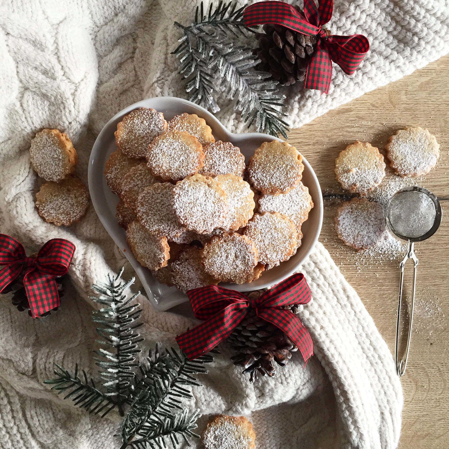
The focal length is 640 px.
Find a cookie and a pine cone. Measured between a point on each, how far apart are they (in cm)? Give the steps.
Cookie: pixel (200, 203), depth ≈ 54.9 cm
Pine cone: pixel (261, 344), depth ≈ 57.4 cm
Offset in the image plane ≈ 13.7 cm
Depth offset = 57.4 - 54.9 = 2.5 cm
Straight-line distance = sqrt(offset in the image plane^2 + depth offset^2) = sqrt(13.7^2 + 2.5^2) = 13.9 cm
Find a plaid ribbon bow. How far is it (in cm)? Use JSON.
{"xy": [236, 308], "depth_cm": 55.9}
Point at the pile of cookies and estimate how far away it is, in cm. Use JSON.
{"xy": [203, 201], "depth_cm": 55.0}
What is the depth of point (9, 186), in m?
0.603
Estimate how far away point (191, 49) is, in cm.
57.7
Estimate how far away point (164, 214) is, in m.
0.564
